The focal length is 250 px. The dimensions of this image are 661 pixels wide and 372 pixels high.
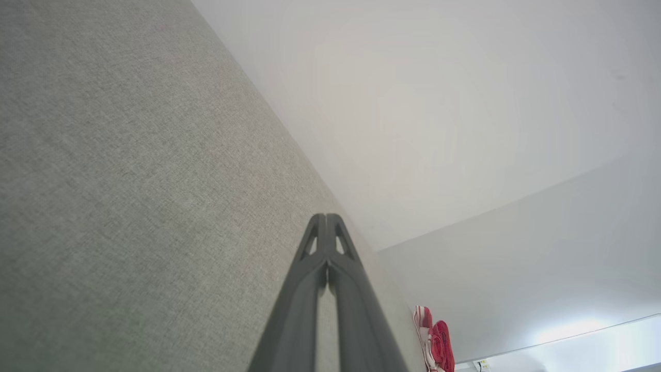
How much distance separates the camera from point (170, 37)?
0.27m

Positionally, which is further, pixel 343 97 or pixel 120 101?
pixel 343 97

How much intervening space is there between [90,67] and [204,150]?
0.10m

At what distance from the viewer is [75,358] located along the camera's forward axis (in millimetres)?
111

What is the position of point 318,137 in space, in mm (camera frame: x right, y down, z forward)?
(-28, -110, 656)

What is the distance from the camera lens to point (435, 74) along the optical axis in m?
0.54

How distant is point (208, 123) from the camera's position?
0.835ft

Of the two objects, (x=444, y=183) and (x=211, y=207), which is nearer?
(x=211, y=207)

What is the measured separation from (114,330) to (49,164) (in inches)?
3.75

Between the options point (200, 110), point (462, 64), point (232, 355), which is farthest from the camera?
point (462, 64)

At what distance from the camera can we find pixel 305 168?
41.9 cm

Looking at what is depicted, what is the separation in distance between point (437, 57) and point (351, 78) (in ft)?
0.60

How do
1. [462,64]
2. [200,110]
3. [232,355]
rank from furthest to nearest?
[462,64]
[200,110]
[232,355]

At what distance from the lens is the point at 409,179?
681mm

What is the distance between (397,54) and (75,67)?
20.52 inches

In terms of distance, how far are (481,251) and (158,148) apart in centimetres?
87.6

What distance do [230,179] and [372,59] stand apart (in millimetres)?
440

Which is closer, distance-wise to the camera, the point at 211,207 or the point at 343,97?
the point at 211,207

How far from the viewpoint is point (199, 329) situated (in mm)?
162

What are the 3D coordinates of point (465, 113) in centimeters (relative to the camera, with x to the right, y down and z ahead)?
(30.9, -15.2, 57.6)

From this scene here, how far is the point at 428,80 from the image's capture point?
21.70 inches

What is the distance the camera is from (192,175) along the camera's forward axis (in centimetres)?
20.6

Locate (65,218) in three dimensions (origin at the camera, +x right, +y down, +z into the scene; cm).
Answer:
(-13.8, 2.0, 12.7)
